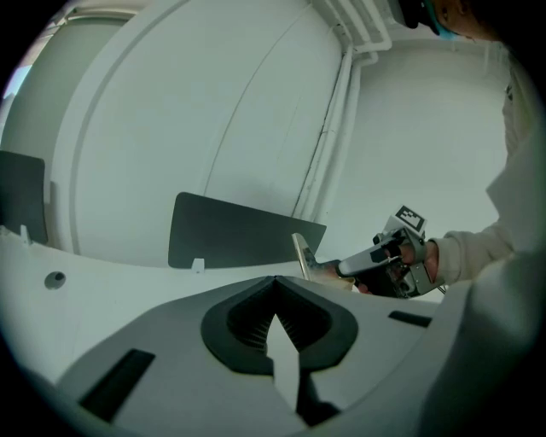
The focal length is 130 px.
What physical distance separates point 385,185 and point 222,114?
1.098 meters

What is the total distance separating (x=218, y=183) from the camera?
44.1 cm

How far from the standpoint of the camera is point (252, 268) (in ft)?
1.560

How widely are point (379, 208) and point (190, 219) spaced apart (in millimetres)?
1104

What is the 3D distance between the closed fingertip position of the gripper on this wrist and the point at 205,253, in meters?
0.334

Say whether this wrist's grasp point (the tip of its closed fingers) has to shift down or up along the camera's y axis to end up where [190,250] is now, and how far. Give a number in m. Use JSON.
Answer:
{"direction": "down", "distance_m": 0.044}

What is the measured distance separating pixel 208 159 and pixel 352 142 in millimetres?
1107

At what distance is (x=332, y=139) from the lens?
67.5 centimetres

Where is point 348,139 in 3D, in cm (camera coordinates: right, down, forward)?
(55.8, -57.9, 80.0)

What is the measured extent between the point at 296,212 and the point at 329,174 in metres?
0.325

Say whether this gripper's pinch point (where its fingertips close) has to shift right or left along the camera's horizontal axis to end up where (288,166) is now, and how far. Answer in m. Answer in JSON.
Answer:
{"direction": "right", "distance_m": 0.068}

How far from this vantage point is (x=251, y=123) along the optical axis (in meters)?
0.440

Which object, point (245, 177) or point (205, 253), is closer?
point (205, 253)

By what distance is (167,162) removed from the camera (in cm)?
31.4

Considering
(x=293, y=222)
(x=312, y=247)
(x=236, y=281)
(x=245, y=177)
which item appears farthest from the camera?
(x=312, y=247)

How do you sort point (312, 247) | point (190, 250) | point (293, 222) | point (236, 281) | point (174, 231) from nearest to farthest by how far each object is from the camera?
point (174, 231) < point (190, 250) < point (236, 281) < point (293, 222) < point (312, 247)

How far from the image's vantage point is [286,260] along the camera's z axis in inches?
24.27

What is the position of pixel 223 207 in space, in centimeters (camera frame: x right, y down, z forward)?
(-14.5, -2.6, 35.4)

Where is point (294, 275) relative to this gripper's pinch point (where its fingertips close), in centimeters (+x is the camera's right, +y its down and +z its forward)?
(8.1, 19.3, 40.1)

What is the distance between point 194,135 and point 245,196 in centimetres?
29.4

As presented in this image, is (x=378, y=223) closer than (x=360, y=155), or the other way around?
(x=378, y=223)

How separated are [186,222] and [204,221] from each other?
0.048m

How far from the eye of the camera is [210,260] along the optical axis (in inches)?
14.72

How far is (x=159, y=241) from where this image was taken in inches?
13.95

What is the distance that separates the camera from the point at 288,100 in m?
0.502

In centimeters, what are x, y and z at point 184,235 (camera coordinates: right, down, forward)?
(-24.2, 5.2, 30.8)
